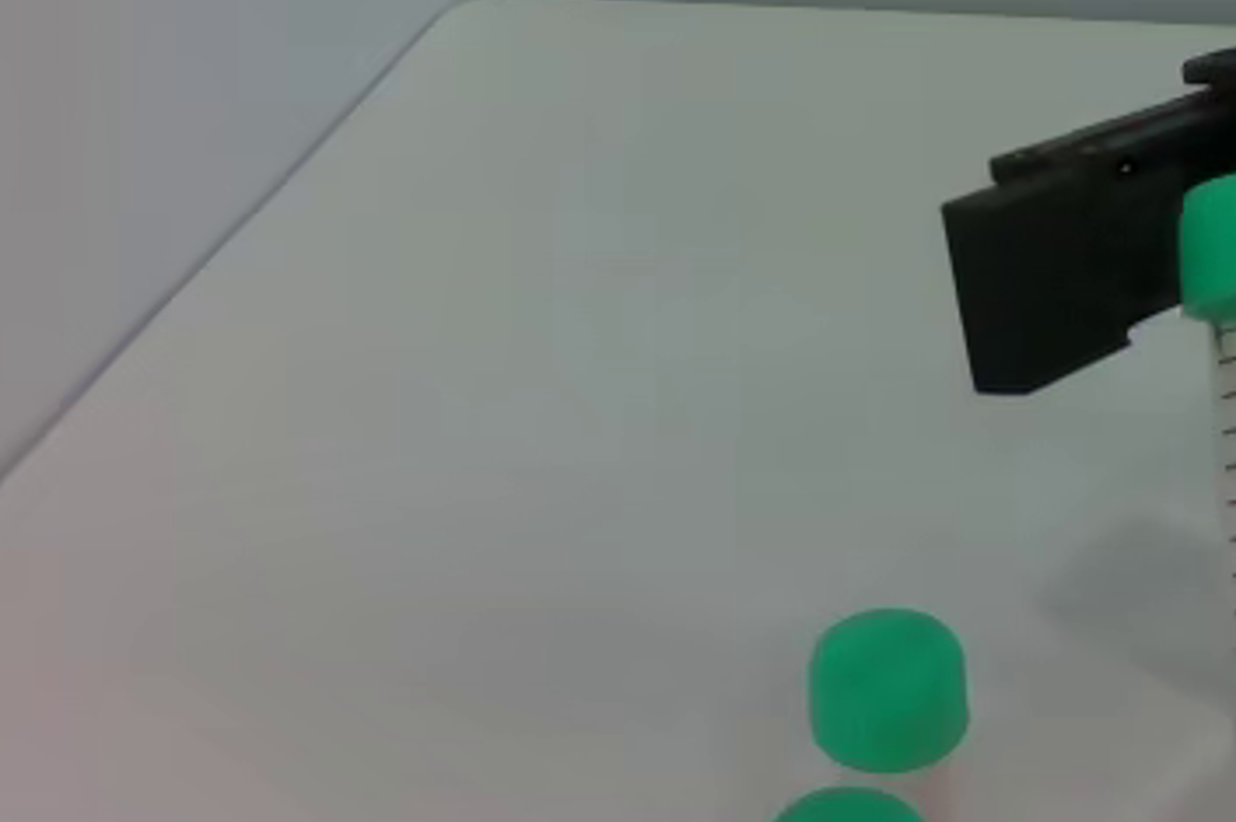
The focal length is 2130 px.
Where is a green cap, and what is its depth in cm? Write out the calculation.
Position in the image: (891, 701)
Opposite edges: (810, 690), (964, 690)
Apparent size = 964 − 810 = 154 px
Real size ≈ 2.0 cm
Depth = focal length × real size ÷ apparent size = 2130 × 2.0 ÷ 154 = 27.7 cm
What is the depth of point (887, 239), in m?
0.62
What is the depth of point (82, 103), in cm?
54.0
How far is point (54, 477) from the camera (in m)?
0.52
